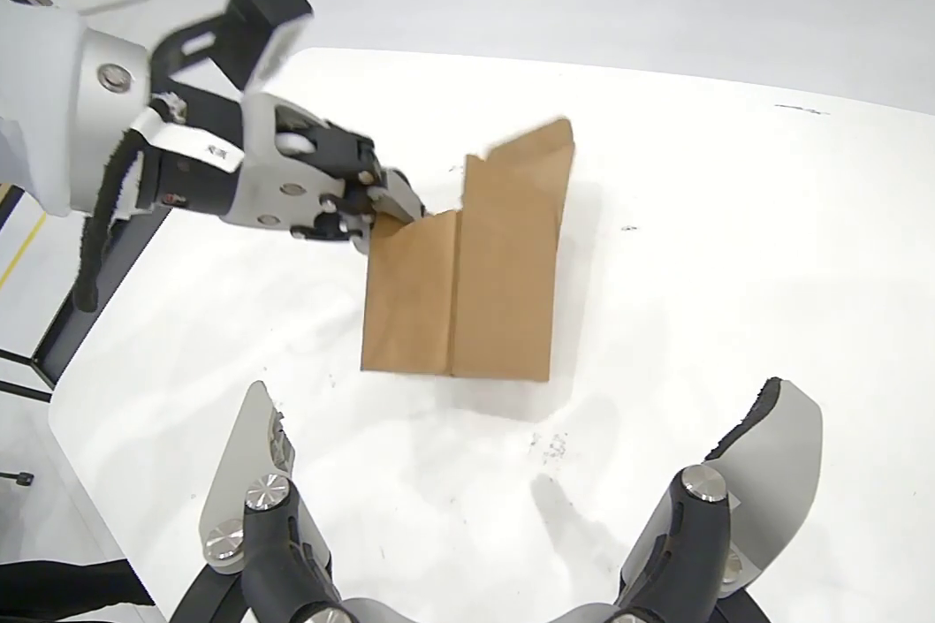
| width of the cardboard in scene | 4.5 in |
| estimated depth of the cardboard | 8.7 in |
